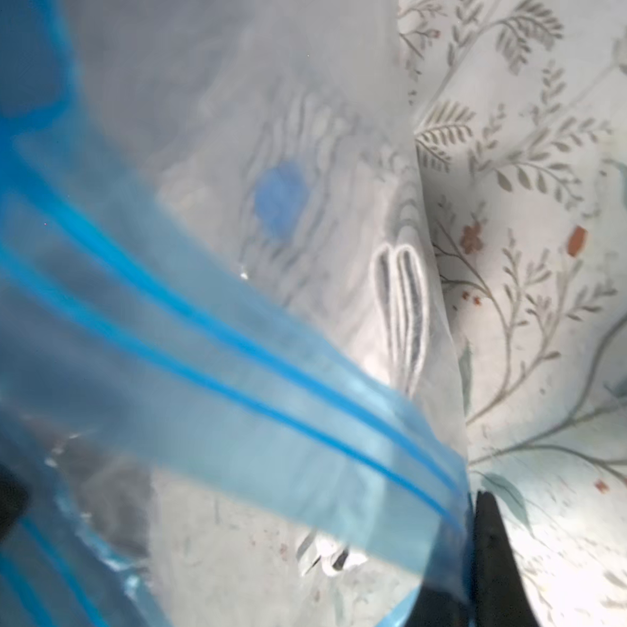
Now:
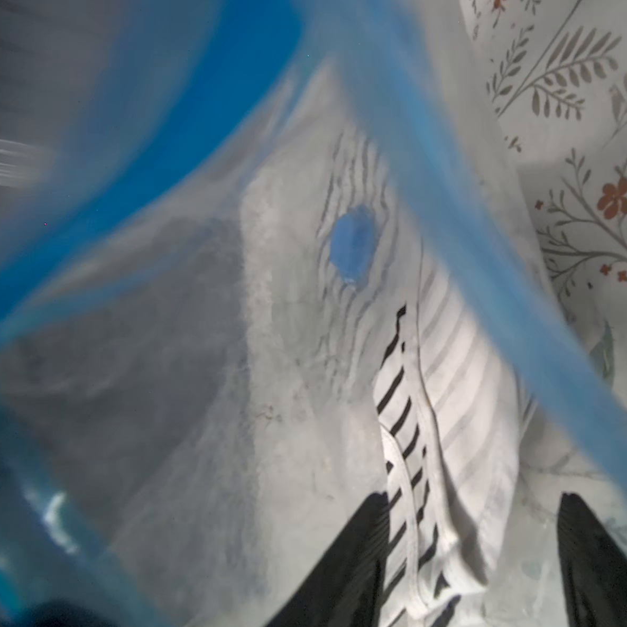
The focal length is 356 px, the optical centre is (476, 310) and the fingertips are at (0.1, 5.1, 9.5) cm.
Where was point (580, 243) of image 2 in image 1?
[448, 273]
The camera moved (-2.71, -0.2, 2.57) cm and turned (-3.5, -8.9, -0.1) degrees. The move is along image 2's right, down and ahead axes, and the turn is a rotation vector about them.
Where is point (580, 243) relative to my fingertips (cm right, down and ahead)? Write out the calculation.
Match in image 1: (448, 273)
Lens distortion: small
Without the rotation = (448, 273) rotated by (3.5, 8.9, 0.1) degrees = (504, 251)
Shift in x = 504 - 580 = -76 px
Pixels from centre = 504 - 476 = 28 px
Depth = (focal length * move right - pixels from centre * move ahead) / shift = (356 * (-2.71) - 28 * 2.57) / (-76) = (-964.76 - 71.96) / (-76) = -1036.72 / (-76) = 13.6 cm
Right of the camera: about 4.0 cm
Down from the camera: about -2.4 cm
Offset = (right, down, depth) - fingertips = (4.0, -2.4, 13.6) - (0.1, 5.1, 9.5) = (3.9, -7.5, 4.1) cm
If I closed now, would that point be between the fingertips? no
